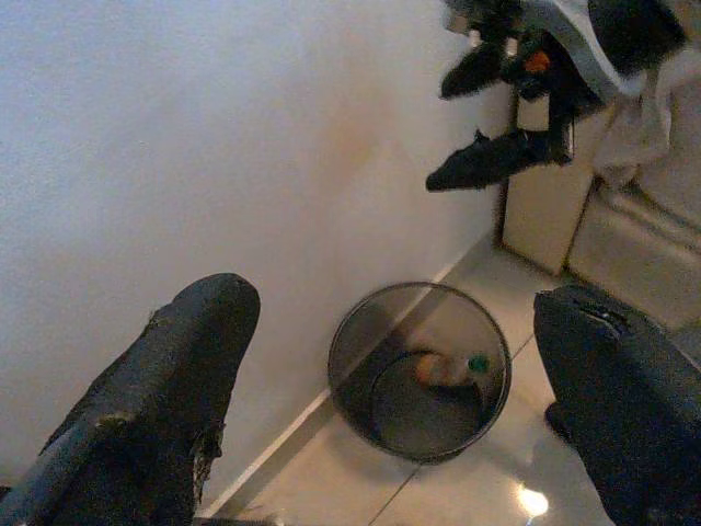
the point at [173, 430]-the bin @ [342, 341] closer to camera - the point at [173, 430]
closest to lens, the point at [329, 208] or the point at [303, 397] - the point at [329, 208]
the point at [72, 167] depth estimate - 0.291 m
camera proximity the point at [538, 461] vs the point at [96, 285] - the point at [96, 285]
